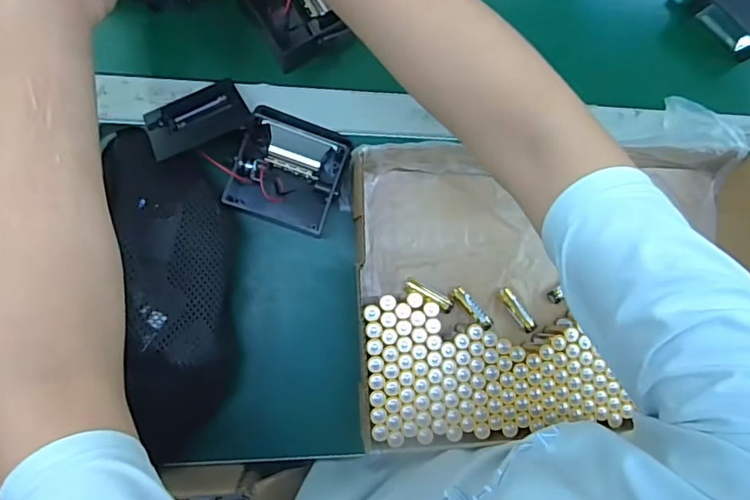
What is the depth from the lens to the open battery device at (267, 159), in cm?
43.5
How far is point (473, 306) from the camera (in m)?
0.470
